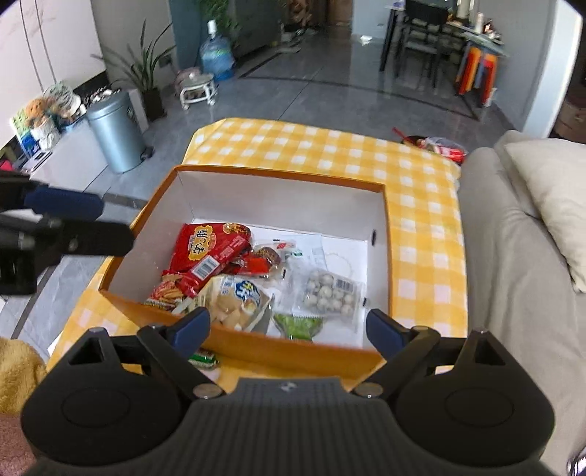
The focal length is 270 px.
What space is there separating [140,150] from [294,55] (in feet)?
7.53

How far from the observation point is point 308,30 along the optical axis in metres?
3.69

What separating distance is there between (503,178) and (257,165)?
658mm

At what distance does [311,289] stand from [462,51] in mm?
3233

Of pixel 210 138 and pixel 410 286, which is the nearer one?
pixel 410 286

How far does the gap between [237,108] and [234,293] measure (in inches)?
67.27

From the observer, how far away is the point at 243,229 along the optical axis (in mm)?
408

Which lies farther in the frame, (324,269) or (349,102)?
(349,102)

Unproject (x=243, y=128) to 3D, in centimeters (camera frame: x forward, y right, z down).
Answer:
(64.6, -11.7, -30.1)

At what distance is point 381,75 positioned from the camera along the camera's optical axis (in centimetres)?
217.4

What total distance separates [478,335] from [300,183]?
0.30m

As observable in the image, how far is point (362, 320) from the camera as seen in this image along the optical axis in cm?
34.1

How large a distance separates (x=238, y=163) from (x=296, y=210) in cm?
23.0

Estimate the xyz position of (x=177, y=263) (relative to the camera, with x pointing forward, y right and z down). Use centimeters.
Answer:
(37.2, -16.1, 2.4)

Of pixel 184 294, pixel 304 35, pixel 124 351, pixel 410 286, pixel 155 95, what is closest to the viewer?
pixel 124 351

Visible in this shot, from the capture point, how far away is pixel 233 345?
9.95 inches

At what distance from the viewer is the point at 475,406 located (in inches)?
1.72

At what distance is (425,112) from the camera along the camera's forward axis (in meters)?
1.69

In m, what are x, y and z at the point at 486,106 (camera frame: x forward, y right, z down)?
(1.902, 1.928, -1.374)

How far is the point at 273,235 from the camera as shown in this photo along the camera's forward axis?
42.8cm

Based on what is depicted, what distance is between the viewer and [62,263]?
2.944 feet

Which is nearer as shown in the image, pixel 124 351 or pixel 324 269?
pixel 124 351

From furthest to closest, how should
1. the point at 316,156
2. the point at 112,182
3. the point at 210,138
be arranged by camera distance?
1. the point at 112,182
2. the point at 210,138
3. the point at 316,156
